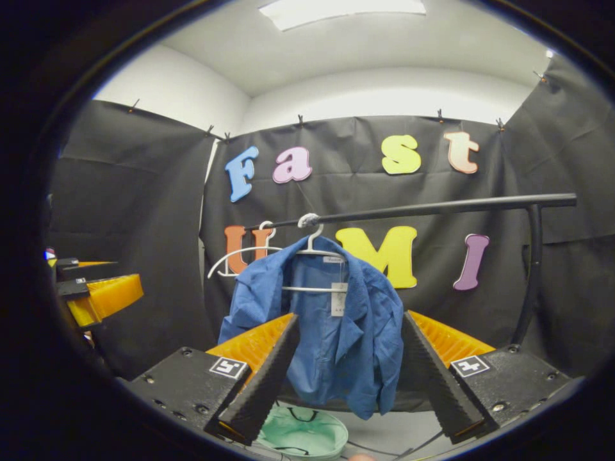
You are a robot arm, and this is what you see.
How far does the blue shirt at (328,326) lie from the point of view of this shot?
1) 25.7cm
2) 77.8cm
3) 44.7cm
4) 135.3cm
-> 3)
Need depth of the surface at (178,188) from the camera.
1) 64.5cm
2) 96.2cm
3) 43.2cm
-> 2)
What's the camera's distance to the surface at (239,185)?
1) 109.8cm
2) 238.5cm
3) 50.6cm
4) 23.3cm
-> 1)
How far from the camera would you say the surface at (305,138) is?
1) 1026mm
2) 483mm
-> 1)
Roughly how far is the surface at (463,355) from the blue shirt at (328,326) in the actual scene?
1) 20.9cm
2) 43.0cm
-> 2)
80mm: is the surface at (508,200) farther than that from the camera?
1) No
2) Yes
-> 2)
